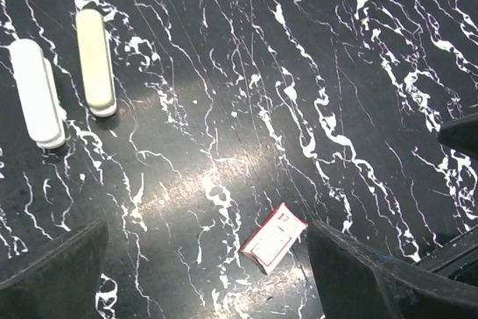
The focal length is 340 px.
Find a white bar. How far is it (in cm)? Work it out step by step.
Position in the image: (44, 115)
Opposite edges: (24, 39), (53, 148)
Apparent span = √((53 - 24)² + (148 - 39)²) = 113 px
Actual span ≈ 11.1 cm
Depth = focal length × actual span / apparent span = 340 × 11.1 / 113 = 33.4 cm
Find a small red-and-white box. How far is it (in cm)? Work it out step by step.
Position in the image: (269, 244)
Opposite edges: (254, 261), (295, 215)
Apparent span = √((295 - 254)² + (261 - 215)²) = 62 px
Actual span ≈ 6.9 cm
Depth = focal length × actual span / apparent span = 340 × 6.9 / 62 = 37.8 cm
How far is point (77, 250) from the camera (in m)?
0.116
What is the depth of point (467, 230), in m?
0.430
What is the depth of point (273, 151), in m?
0.413
